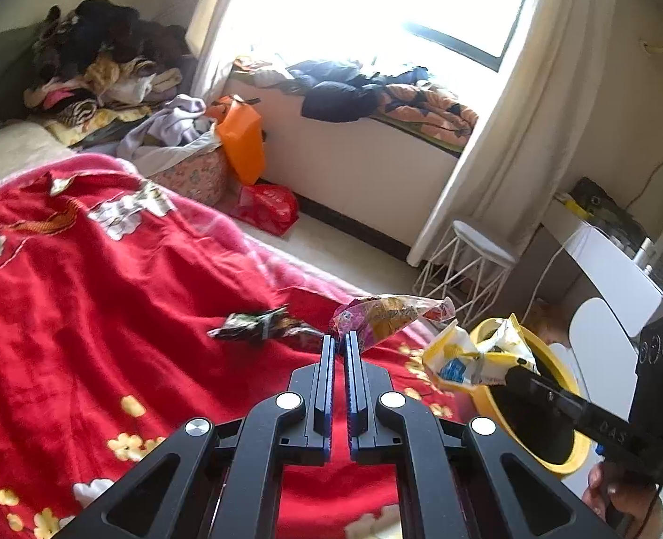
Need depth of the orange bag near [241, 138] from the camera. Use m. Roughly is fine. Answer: 1.23 m.
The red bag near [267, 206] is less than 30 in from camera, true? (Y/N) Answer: N.
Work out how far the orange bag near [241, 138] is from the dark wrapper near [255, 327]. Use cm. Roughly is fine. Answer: 127 cm.
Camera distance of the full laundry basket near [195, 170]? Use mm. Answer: 1150 mm.
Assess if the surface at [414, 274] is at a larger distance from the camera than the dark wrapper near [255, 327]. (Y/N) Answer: Y.
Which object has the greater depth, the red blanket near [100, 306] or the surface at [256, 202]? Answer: The surface at [256, 202].
